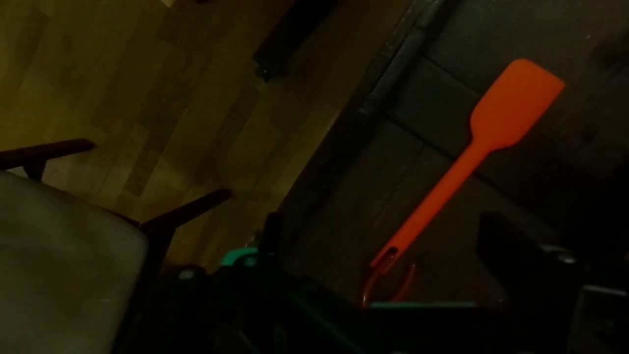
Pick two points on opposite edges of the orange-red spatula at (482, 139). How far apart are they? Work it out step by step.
Actual size: about 26.5 cm
Opposite edges: (373, 267), (543, 69)
Size in pixels = sqrt((543 - 373)^2 + (267 - 69)^2) = 261 px
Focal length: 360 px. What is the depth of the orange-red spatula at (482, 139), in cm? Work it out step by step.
Distance from the camera = focal length * actual size / size in pixels = 360 * 26.5 / 261 = 36.6 cm
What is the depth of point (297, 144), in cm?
118.7
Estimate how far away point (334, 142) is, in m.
0.374
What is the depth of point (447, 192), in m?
0.379
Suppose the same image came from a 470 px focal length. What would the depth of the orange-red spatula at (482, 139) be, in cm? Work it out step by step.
Distance from the camera = focal length * actual size / size in pixels = 470 * 26.5 / 261 = 47.7 cm
